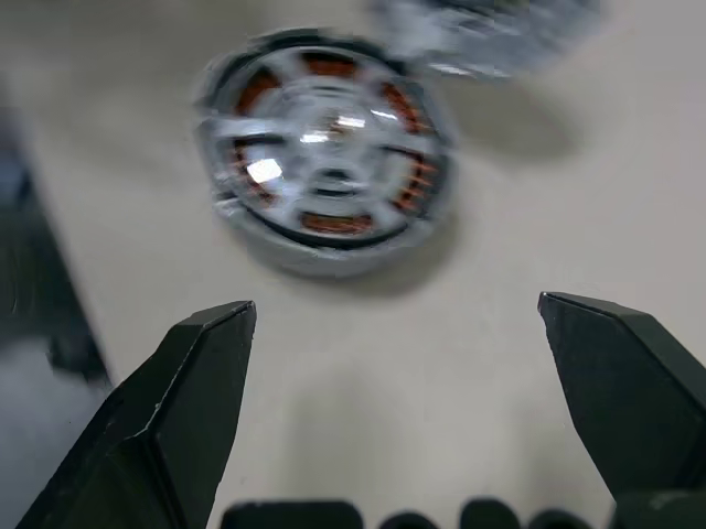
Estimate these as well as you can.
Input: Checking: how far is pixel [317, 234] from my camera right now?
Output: 142 mm
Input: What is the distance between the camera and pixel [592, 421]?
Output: 80 mm
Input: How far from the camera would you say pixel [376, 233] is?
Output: 147 mm
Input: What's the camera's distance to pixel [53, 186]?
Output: 149 mm
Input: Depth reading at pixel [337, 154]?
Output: 152 mm
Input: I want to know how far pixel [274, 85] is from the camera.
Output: 157 mm
